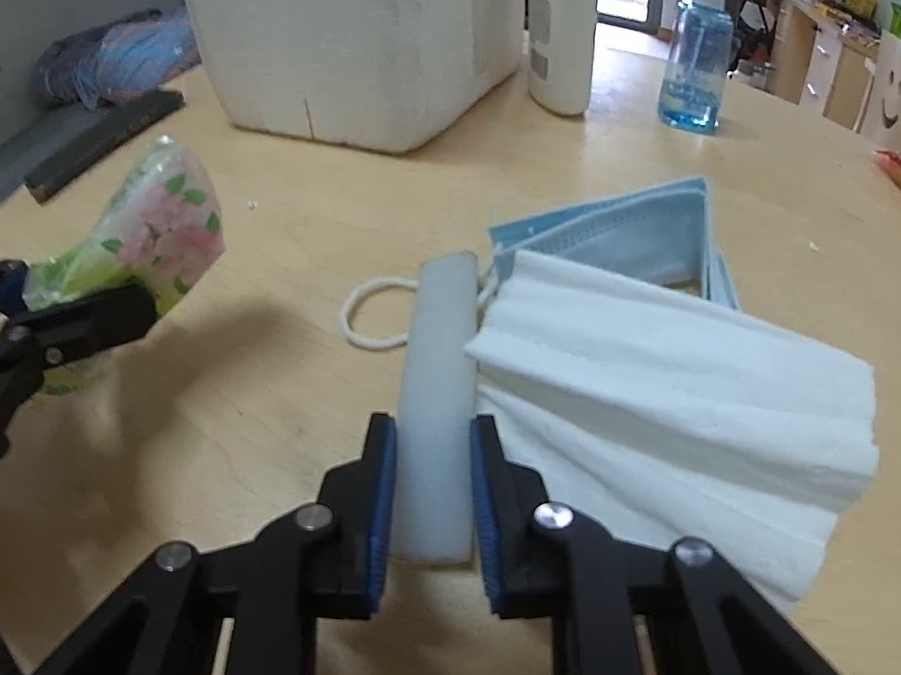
Tell me the width of the white foam strip in the real world.
A) 2.2 centimeters
B) 8.1 centimeters
C) 4.2 centimeters
D) 1.1 centimeters
A) 2.2 centimeters
Give me the depth of the white foam strip.
A) 21.4 centimeters
B) 12.6 centimeters
C) 36.3 centimeters
B) 12.6 centimeters
